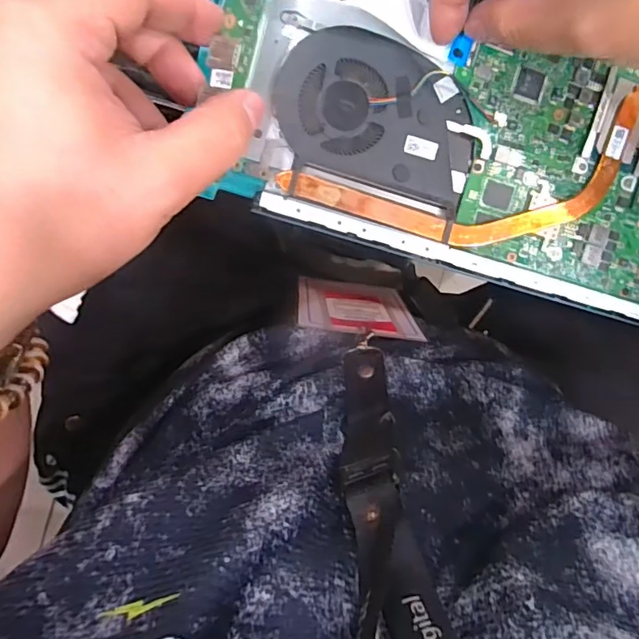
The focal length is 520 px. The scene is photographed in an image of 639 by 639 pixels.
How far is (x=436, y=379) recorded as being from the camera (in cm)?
33.1

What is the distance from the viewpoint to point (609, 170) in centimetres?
25.3

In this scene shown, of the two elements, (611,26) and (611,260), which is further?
(611,260)

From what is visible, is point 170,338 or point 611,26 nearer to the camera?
point 611,26

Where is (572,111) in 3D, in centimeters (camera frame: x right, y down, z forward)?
(13.2, -10.9, 24.8)

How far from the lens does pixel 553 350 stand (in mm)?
519

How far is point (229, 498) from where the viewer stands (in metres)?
0.251

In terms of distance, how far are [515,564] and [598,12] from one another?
23.5 cm

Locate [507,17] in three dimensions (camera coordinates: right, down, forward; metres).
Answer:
(0.079, -0.126, 0.199)

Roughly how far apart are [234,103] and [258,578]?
0.188 meters

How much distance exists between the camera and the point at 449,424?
32.3 cm

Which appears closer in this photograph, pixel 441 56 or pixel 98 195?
pixel 98 195

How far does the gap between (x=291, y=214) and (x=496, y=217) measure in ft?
0.349

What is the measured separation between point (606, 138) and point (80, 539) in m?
0.307

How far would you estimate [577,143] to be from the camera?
0.828ft

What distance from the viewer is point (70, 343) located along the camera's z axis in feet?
1.449

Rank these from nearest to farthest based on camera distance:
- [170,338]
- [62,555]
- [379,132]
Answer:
[62,555] < [379,132] < [170,338]

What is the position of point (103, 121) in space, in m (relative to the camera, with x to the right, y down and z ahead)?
(-0.066, -0.062, 0.162)

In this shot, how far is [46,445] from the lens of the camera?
470 mm

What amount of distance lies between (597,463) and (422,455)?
0.109m

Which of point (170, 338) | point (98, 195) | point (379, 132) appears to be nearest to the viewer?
point (98, 195)

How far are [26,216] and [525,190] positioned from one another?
0.221 m

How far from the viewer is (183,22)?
0.655 feet
